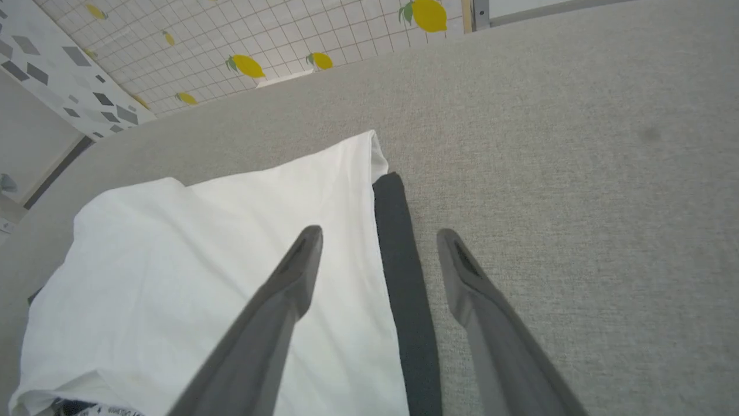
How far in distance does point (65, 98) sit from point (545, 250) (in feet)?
5.701

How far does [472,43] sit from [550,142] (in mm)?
163

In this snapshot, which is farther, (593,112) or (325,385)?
(593,112)

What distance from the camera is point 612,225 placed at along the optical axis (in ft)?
0.514

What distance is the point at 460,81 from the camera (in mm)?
265

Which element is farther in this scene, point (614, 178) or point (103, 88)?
point (103, 88)

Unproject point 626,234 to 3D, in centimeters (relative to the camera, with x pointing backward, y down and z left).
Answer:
(-15.2, 1.4, -13.7)

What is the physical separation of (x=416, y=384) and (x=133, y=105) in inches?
57.25

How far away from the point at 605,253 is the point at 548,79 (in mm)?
157

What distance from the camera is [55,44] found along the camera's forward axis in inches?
35.78

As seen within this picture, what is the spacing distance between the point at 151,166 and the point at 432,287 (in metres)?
0.384

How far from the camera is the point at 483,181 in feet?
0.639

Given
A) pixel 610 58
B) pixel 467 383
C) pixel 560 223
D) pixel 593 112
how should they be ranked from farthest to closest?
pixel 610 58 > pixel 593 112 > pixel 560 223 > pixel 467 383

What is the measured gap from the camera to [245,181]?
254 millimetres

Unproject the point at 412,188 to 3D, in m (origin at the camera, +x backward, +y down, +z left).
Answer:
(-0.207, -0.014, -0.030)

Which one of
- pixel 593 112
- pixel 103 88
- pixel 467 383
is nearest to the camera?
pixel 467 383

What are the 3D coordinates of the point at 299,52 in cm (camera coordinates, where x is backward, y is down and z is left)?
(-83.0, -45.1, 20.5)

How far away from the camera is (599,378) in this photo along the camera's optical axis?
125 millimetres

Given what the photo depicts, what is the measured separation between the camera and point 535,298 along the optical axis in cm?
14.9

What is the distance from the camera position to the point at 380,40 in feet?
2.514

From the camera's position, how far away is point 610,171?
17.4 cm

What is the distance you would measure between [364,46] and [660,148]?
2.490 feet
